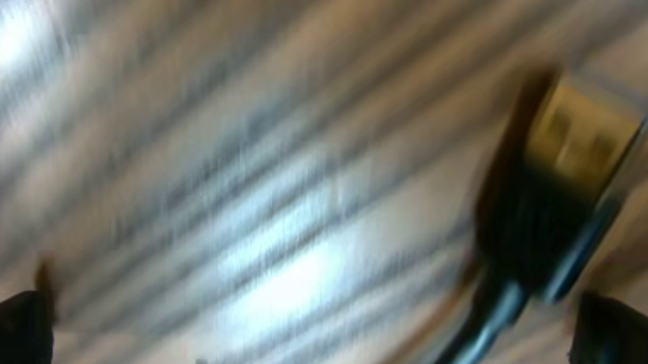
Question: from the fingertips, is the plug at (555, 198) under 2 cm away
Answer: No.

